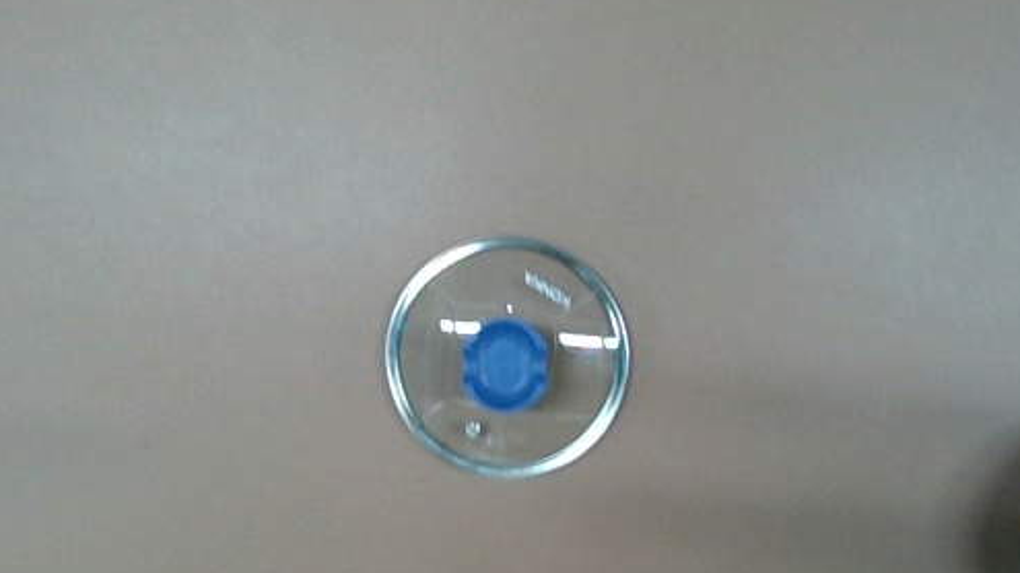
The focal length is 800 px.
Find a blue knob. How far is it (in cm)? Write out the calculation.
Location: (505, 369)
Opposite edges: (505, 320), (505, 411)
Apparent span = 411 - 320 = 91 px
Actual span: about 5.6 cm
Depth = focal length * actual span / apparent span = 800 * 5.6 / 91 = 49.2 cm
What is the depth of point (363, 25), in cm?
54.0
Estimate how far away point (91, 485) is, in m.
0.603
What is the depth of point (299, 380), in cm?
58.3
